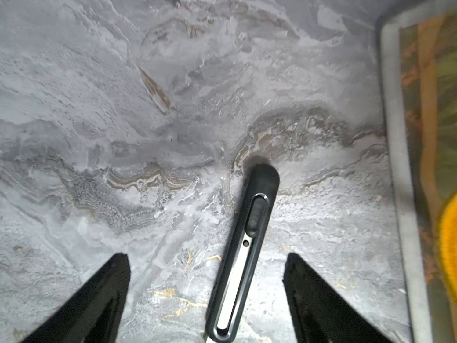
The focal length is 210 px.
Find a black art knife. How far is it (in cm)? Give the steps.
Pixel: (230, 292)
Opposite edges: (228, 249), (257, 258)
Size in pixels = sqrt((257 - 228)^2 + (258 - 249)^2) = 30 px
Actual size ≈ 2.6 cm
Distance = focal length * actual size / size in pixels = 210 * 2.6 / 30 = 18.2 cm
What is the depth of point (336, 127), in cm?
19.6
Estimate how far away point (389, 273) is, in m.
0.184
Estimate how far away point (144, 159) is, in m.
0.197
